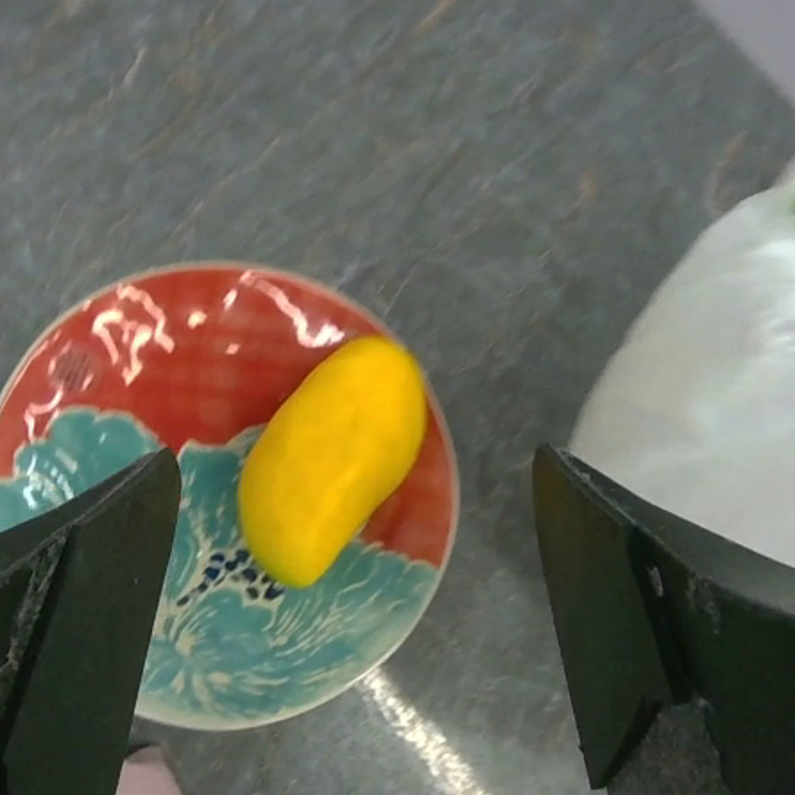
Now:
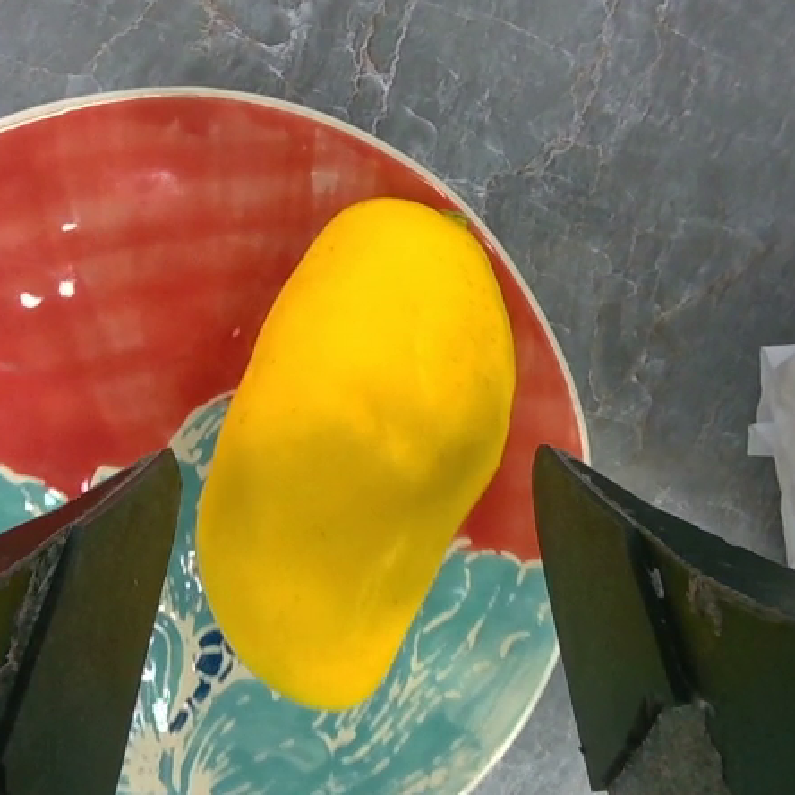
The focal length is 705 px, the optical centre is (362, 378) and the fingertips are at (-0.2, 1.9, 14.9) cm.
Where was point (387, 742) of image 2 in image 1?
[306, 649]
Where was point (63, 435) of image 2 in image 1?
[176, 419]
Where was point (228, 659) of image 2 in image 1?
[223, 573]
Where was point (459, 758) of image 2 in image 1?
[349, 665]
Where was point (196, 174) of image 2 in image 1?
[286, 316]
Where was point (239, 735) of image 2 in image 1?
[216, 621]
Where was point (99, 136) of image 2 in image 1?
[246, 285]
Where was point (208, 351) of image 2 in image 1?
[264, 401]
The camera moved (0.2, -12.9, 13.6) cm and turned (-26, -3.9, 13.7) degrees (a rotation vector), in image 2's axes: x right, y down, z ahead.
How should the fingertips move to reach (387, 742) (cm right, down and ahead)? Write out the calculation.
Match in image 1: (306, 649)
Lens distortion: small
Without the rotation = (306, 649) rotated by (26, 3.9, -13.7) degrees = (381, 319)
Shift in y = 319 - 742 = -423 px
Pixels from centre = 319 - 378 = -59 px
Depth = (focal length * move down - pixels from centre * move ahead) / shift = (705 * (-12.9) - (-59) * 13.6) / (-423) = (-9094.5 - (-802.4)) / (-423) = -8292.1 / (-423) = 19.6 cm
Right of the camera = (x - centre x) * depth / focal length = (387 - 362) * 19.6 / 705 = 0.7 cm
Down from the camera = (y - centre y) * depth / focal length = (742 - 378) * 19.6 / 705 = 10.1 cm
Offset = (right, down, depth) - fingertips = (0.7, 10.1, 19.6) - (-0.2, 1.9, 14.9) = (0.9, 8.2, 4.7) cm
Would closing now pinch that exact spot? no
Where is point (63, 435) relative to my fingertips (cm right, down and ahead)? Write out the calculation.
Match in image 1: (176, 419)
Lens distortion: small
Without the rotation = (176, 419) rotated by (26, 3.9, -13.7) degrees = (192, 130)
Shift in y = 130 - 435 = -305 px
Pixels from centre = 130 - 378 = -248 px
Depth = (focal length * move down - pixels from centre * move ahead) / shift = (705 * (-12.9) - (-248) * 13.6) / (-305) = (-9094.5 - (-3372.8)) / (-305) = -5721.7 / (-305) = 18.8 cm
Right of the camera = (x - centre x) * depth / focal length = (63 - 362) * 18.8 / 705 = -8.0 cm
Down from the camera = (y - centre y) * depth / focal length = (435 - 378) * 18.8 / 705 = 1.5 cm
Offset = (right, down, depth) - fingertips = (-8.0, 1.5, 18.8) - (-0.2, 1.9, 14.9) = (-7.8, -0.4, 3.9) cm
Would closing now pinch that exact spot? no
